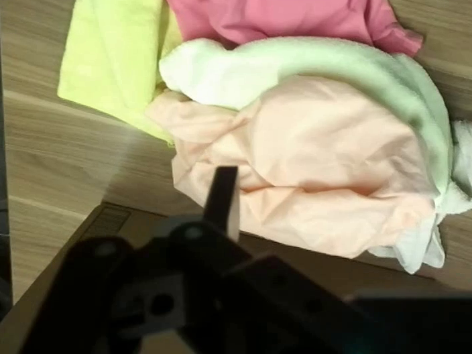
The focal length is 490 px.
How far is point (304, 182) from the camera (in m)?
0.494
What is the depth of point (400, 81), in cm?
46.3
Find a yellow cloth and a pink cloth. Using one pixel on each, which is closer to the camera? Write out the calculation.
Yellow cloth: pixel (124, 30), depth ≈ 51.0 cm
Pink cloth: pixel (338, 191), depth ≈ 45.0 cm
Comparison: 45.0 < 51.0
Answer: pink cloth
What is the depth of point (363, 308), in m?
0.091
